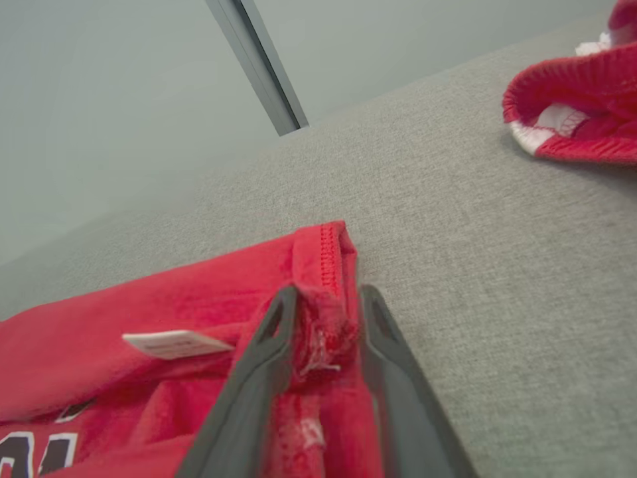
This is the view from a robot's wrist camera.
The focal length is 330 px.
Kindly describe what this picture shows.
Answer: The picture shows two grey gripper fingers positioned over a red cloth item on a grey surface, with another red and white cloth item at the upper right and a pale wall behind.
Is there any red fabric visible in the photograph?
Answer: Yes, there is.
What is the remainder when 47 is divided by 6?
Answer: The remainder is 5.
The pale wall seen at (63,99) — depth?
Answer: 65.1 centimetres
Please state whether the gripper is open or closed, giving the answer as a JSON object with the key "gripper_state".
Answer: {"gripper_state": "open"}
In this picture, how far from the camera is the spot seen at (258,66)?
Answer: 61.1 centimetres
